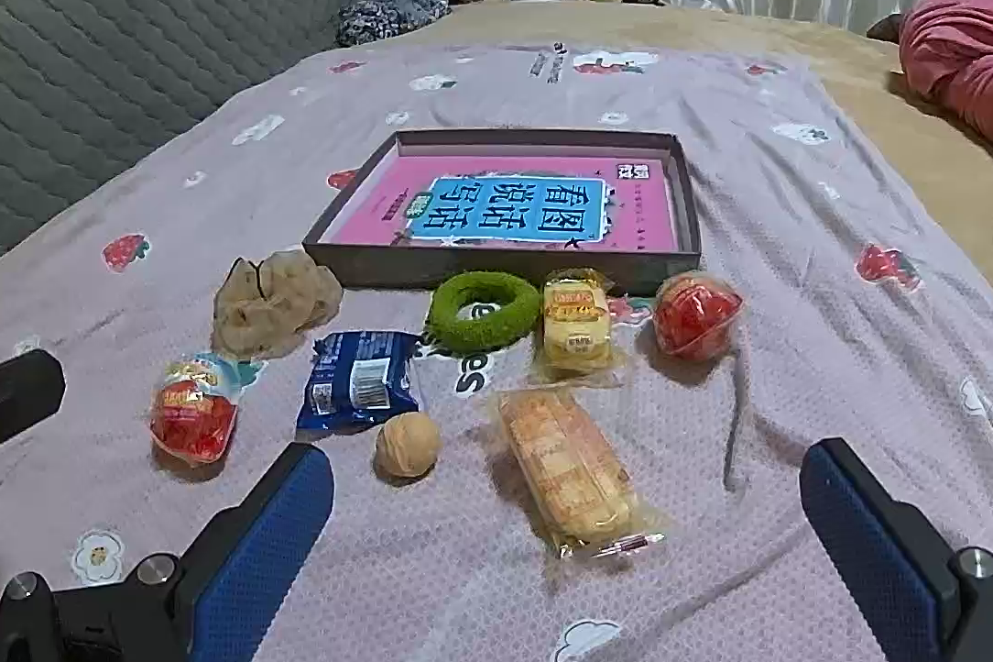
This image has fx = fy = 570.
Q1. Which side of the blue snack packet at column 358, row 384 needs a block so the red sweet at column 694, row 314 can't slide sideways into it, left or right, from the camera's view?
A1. Right

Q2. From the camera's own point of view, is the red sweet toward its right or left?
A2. Right

